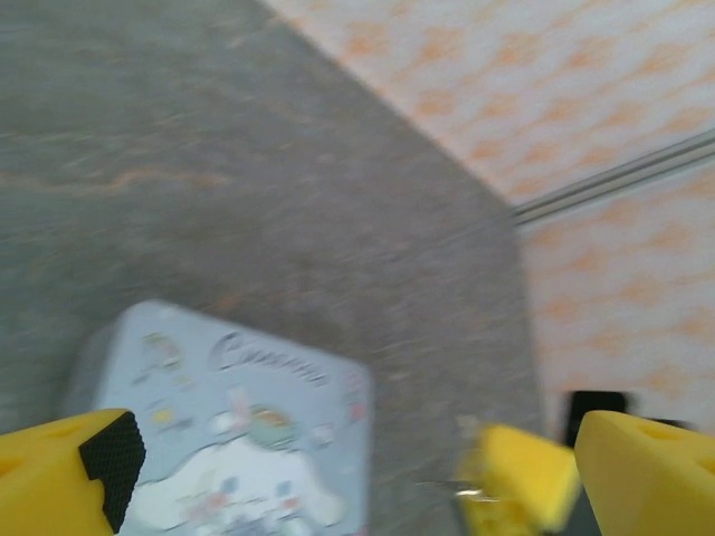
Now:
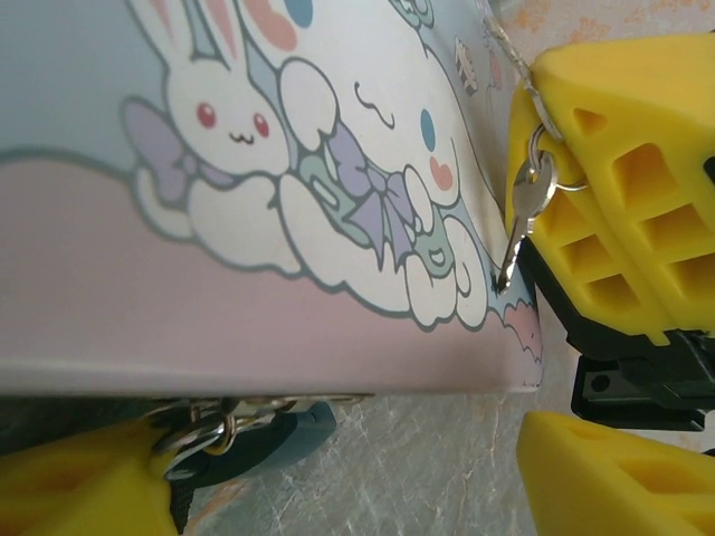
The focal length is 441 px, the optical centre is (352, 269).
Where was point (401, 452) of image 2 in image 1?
out of view
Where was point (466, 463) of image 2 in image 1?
out of view
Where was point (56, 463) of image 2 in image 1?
on the gripper
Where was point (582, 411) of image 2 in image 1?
out of view
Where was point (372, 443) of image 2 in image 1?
out of view
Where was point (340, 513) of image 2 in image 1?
out of view
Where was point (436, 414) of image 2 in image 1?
out of view
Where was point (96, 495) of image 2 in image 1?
on the gripper
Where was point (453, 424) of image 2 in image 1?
out of view
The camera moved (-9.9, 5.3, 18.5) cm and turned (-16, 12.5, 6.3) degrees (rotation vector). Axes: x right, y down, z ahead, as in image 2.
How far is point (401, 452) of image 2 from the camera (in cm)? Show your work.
In image 1: out of view, so can't triangulate
Depth ≈ 18.9 cm
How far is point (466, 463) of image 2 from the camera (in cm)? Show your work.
In image 1: out of view, so can't triangulate
Depth ≈ 24.0 cm
